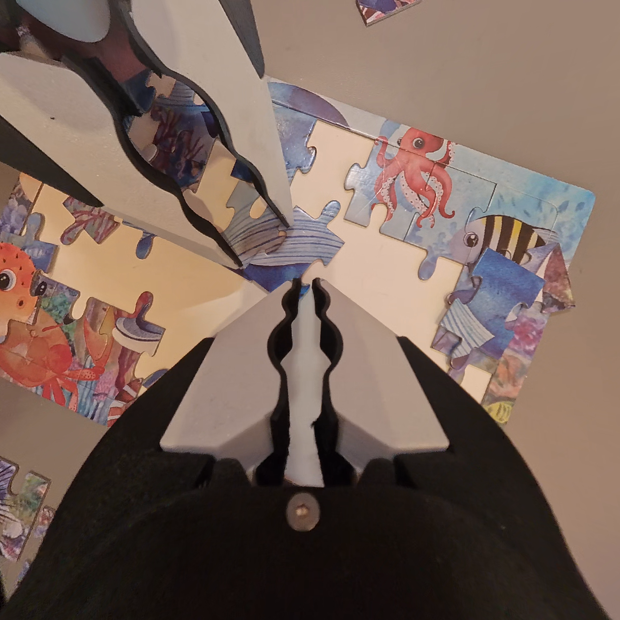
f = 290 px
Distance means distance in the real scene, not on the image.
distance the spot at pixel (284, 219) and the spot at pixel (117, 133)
Roughly 0.074 m in a straight line.
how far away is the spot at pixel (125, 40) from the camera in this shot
Maybe 0.106 m.
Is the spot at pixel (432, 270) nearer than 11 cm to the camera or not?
No
